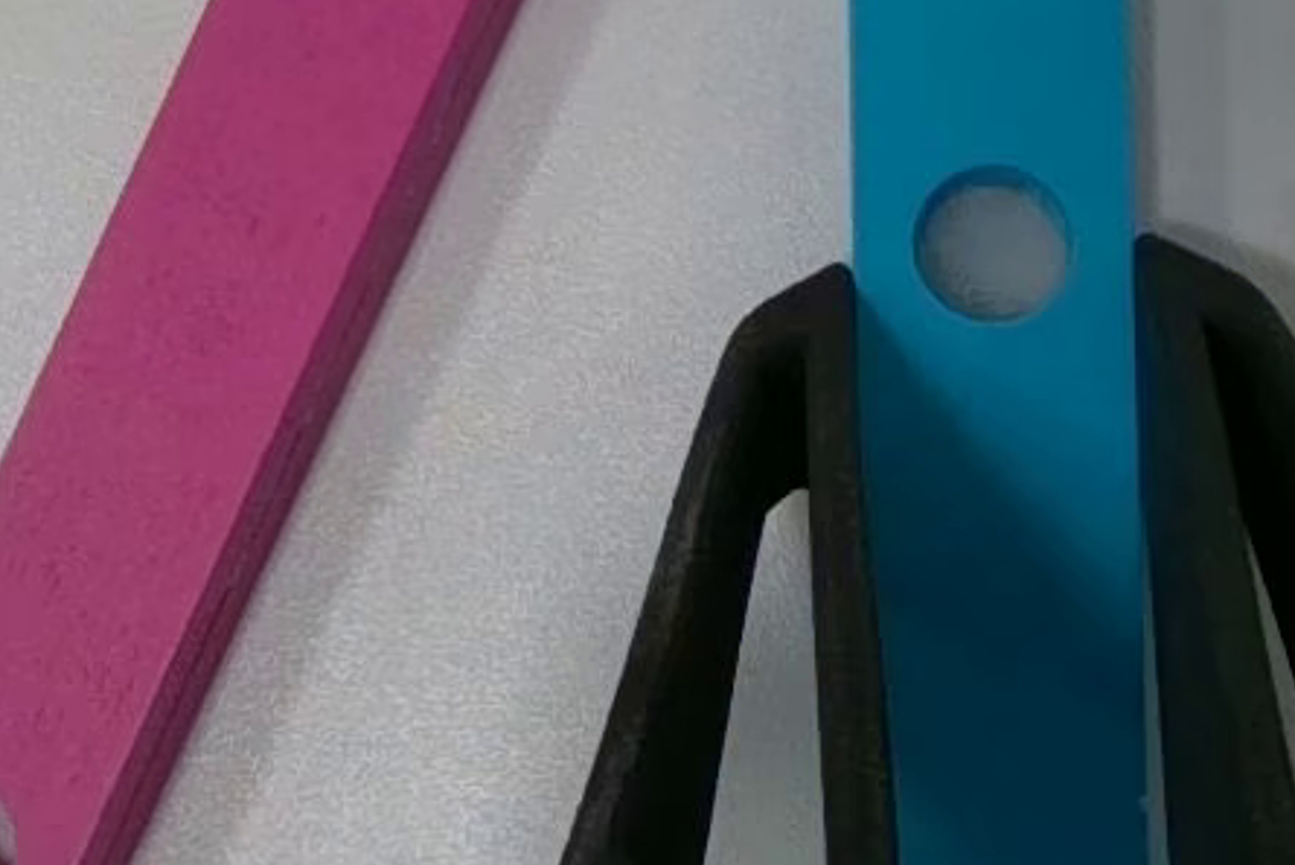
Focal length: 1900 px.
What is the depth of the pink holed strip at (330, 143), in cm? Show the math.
True size ≈ 2.0 cm
Endpoints: (176, 73), (435, 192)
Apparent size = √((435 − 176)² + (192 − 73)²) = 285 px
Depth = focal length × true size / apparent size = 1900 × 2.0 / 285 = 13.3 cm
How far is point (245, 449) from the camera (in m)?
0.127
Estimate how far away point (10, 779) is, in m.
0.128
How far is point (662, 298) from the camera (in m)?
0.130
